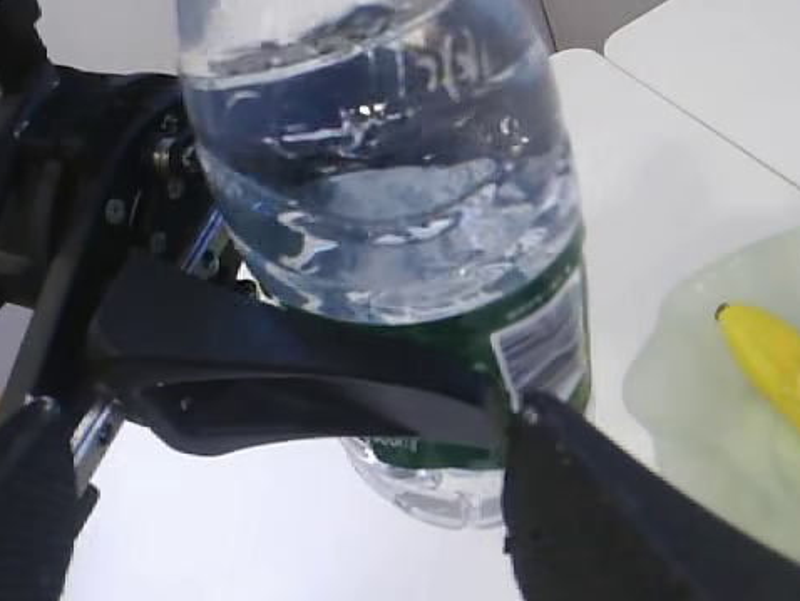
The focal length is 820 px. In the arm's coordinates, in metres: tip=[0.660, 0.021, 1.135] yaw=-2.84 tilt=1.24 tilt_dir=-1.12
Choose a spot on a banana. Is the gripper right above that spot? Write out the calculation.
Banana: at (780, 362)
Spot straight below the gripper: below the image
Error right in the image ~ 0.143 m
Error up in the image ~ 0.177 m
Image right, in the arm's axes = (cos(yaw), sin(yaw)) = (cos(-2.84), sin(-2.84)) = (-0.955, -0.297)
Image up, in the arm's axes = (-sin(yaw), cos(yaw)) = (0.297, -0.955)
Move = error right * image right + error up * image up = 0.143 * (-0.955, -0.297) + 0.177 * (0.297, -0.955) = (-0.084, -0.212) m
Goal = tip + move = (0.660, 0.021) + (-0.084, -0.212) = (0.576, -0.191) m
Distance to move = sqrt((-0.084)**2 + (-0.212)**2) = 0.228 m
Lined up (within 0.02 m)? 0.228 >= 0.02, so no
